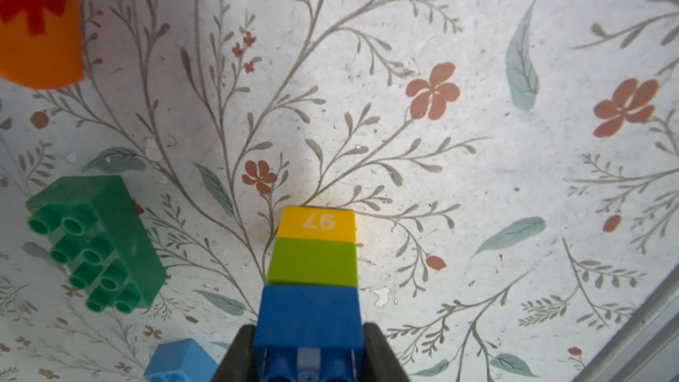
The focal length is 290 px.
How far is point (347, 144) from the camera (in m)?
0.110
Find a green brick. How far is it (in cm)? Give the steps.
Pixel: (82, 211)
Endpoints: (63, 177), (128, 312)
Apparent size = √((128 − 63)² + (312 − 177)²) = 150 px
Real size ≈ 6.6 cm
Depth = focal length × real size / apparent size = 290 × 6.6 / 150 = 12.8 cm
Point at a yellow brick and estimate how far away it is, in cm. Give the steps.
Pixel: (306, 222)
Endpoints: (280, 221), (355, 227)
Apparent size = √((355 − 280)² + (227 − 221)²) = 75 px
Real size ≈ 3.0 cm
Depth = focal length × real size / apparent size = 290 × 3.0 / 75 = 11.6 cm
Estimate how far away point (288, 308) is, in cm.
8.5
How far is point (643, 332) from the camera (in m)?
0.145
